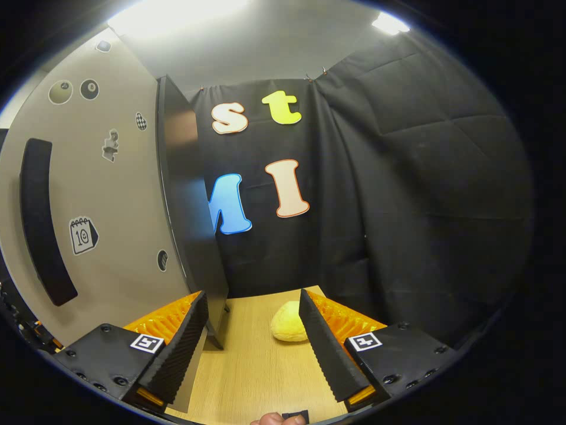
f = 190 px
What's the camera's distance to point x=271, y=185? No need to be exact.
Answer: 887 mm
What's the depth of point x=165, y=239 in this frame? No need to be exact.
Answer: 311 mm
please estimate depth for point x=271, y=359
No need to be exact.
Answer: 384 mm
what depth is point x=189, y=254 at
No need to be exact.
Answer: 383 mm
When you look at this picture and think about how far things are from the camera, which would you say is nearer, point x=255, y=324 or point x=240, y=356?
Answer: point x=240, y=356
Straight-line distance, point x=271, y=185 to point x=130, y=133? No need to be exact.
Answer: 705 mm
Give an estimate of the distance between point x=271, y=359 and point x=189, y=254. No need to be exact.
Answer: 423 mm
